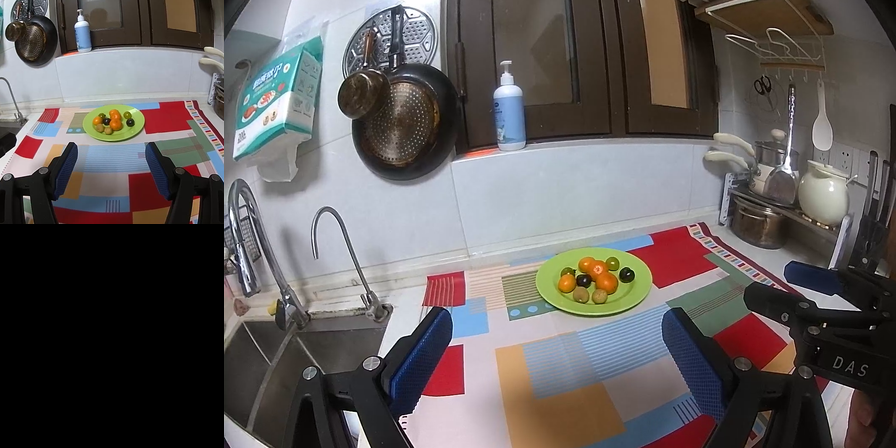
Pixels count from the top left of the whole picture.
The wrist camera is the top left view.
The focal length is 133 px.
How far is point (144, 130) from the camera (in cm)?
43.2
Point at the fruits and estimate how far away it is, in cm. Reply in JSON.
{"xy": [113, 122], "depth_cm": 43.0}
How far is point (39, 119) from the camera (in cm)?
52.2
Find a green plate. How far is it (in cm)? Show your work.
Position in the image: (137, 126)
Opposite edges: (83, 123), (144, 123)
Apparent size = 144 − 83 = 61 px
Physical size ≈ 21.6 cm
Depth = focal length × physical size ÷ apparent size = 133 × 21.6 ÷ 61 = 47.1 cm
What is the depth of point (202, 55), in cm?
45.3
